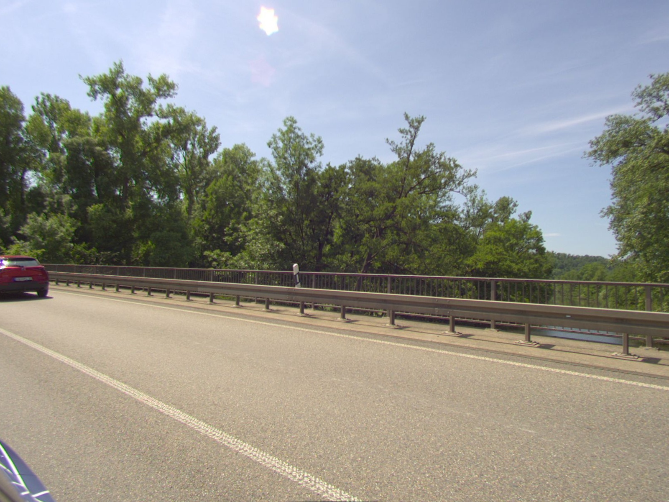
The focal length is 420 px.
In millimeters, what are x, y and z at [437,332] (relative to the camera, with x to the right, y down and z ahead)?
(12396, 9506, 50046)

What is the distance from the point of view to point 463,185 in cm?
2600

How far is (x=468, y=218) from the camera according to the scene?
54.2 meters

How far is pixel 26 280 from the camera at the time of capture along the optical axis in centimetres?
1339

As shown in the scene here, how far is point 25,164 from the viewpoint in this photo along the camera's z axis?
60.2 metres

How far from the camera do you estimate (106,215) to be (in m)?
55.0

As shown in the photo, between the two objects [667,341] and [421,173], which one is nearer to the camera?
[667,341]

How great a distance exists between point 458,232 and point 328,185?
20217mm

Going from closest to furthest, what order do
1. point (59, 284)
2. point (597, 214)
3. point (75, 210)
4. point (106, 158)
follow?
point (59, 284)
point (75, 210)
point (106, 158)
point (597, 214)

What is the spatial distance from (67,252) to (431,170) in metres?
43.1

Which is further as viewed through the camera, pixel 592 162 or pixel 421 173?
pixel 592 162

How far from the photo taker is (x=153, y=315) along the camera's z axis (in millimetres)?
10919

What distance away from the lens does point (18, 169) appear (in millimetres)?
60029

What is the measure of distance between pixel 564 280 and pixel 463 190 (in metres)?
20.4

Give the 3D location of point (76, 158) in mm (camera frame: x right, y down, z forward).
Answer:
(-34773, -12102, 56501)

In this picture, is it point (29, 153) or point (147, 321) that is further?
point (29, 153)

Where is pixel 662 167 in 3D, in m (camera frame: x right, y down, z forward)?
(39.21, -9.64, 49.47)

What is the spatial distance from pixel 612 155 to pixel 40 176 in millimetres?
78339

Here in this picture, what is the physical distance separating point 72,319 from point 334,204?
63.3 ft

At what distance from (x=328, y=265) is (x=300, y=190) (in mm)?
12113

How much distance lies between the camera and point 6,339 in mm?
7913

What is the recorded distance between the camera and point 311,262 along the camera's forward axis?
35746 mm

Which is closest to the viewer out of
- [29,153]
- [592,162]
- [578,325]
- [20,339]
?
[578,325]
